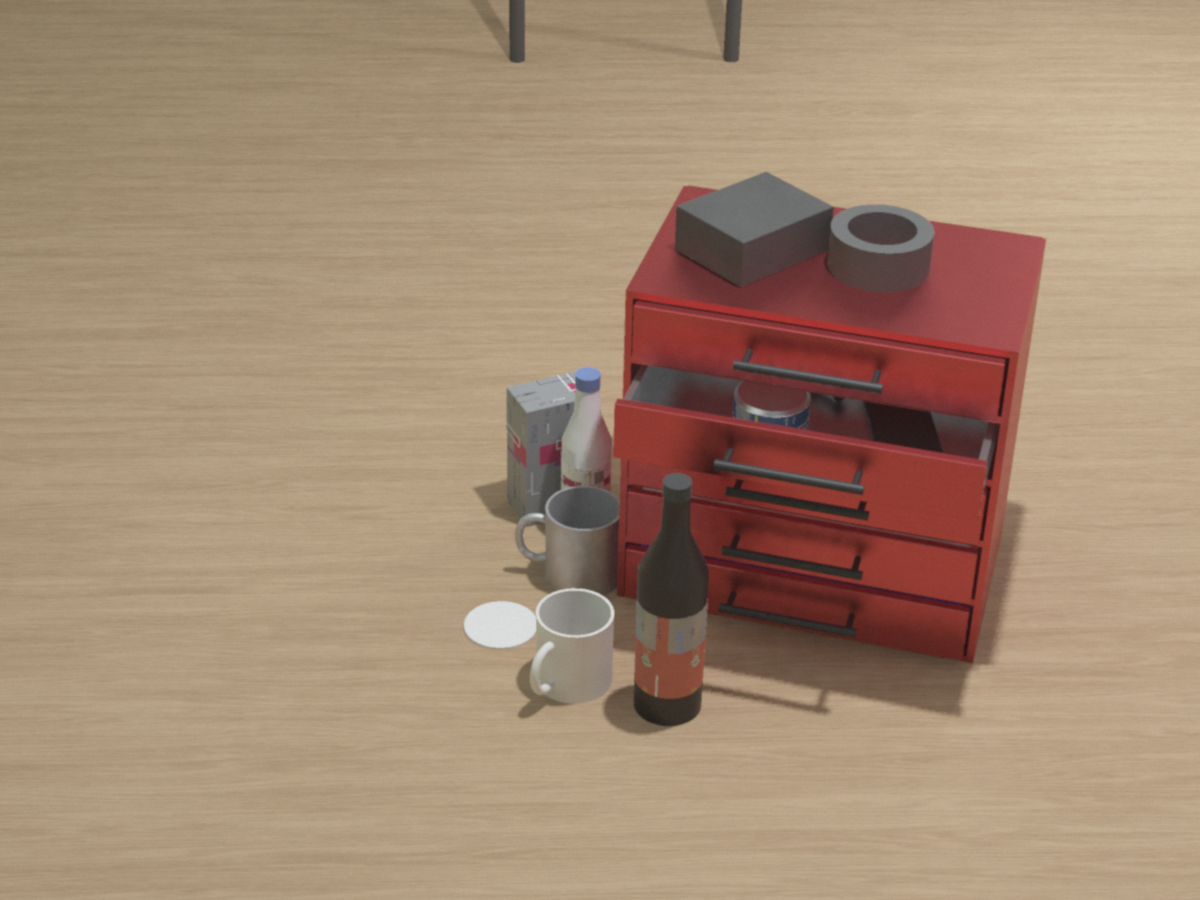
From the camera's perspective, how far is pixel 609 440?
8.474 feet

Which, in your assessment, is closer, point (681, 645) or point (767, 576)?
point (681, 645)

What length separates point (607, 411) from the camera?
9.506 feet

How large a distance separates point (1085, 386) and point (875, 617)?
67.8 cm

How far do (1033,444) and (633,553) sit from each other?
0.644 metres

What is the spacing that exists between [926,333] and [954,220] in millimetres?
1140

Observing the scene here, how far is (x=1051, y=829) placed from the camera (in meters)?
2.253

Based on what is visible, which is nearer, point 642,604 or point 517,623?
point 642,604

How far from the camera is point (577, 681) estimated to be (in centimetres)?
238.7

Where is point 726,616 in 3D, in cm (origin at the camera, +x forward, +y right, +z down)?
(253.7, 14.8, 19.5)

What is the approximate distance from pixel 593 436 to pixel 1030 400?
70.2 cm

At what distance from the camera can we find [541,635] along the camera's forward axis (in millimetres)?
2376

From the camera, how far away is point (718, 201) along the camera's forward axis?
7.836 feet

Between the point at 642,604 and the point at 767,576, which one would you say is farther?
the point at 767,576

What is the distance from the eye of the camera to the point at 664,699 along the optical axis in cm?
235.5

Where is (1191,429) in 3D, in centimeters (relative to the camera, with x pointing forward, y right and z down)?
(288.7, 78.8, -2.7)

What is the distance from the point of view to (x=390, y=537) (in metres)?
2.654
